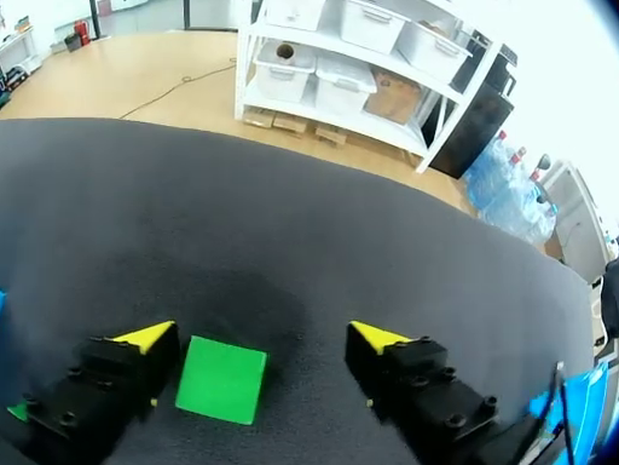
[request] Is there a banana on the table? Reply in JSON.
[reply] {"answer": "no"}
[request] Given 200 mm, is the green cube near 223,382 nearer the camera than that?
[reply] Yep.
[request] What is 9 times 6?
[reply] Nine times six is 54.
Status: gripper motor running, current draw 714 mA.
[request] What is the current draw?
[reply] 714 mA
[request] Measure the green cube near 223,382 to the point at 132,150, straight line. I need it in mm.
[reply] 169 mm.
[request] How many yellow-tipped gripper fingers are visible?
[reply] Two fingers
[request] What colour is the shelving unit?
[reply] The shelving unit is white.
